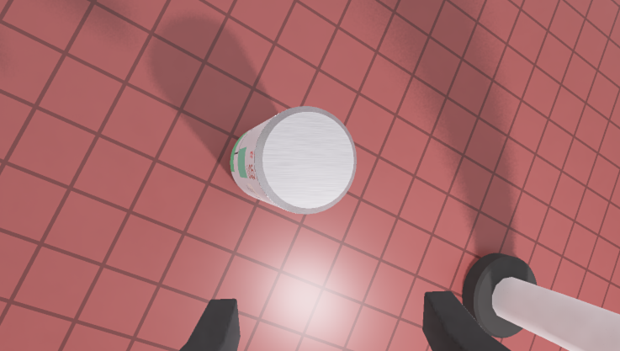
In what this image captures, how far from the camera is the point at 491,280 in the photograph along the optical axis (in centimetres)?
40.1

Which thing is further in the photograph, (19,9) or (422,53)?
(422,53)

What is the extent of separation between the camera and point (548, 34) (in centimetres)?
44.9

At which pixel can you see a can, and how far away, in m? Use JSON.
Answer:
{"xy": [296, 160], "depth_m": 0.220}

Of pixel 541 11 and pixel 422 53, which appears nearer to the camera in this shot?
pixel 422 53

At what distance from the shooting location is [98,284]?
29.4 centimetres

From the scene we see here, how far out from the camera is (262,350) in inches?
13.38

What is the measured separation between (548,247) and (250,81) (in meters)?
0.401

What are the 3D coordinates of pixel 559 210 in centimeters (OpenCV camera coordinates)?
(30.5, 4.3, 45.9)

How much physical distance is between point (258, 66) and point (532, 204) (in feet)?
1.167

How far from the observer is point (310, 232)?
1.159ft

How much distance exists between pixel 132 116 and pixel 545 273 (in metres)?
0.485

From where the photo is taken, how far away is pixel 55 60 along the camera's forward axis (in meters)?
0.282

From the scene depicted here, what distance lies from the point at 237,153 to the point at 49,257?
16.7 centimetres

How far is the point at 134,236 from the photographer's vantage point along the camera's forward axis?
0.993 feet

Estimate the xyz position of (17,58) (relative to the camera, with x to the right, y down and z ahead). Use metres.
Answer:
(-0.220, -0.088, 0.274)

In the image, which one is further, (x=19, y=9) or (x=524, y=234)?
(x=524, y=234)

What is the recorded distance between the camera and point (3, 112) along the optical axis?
0.892 feet
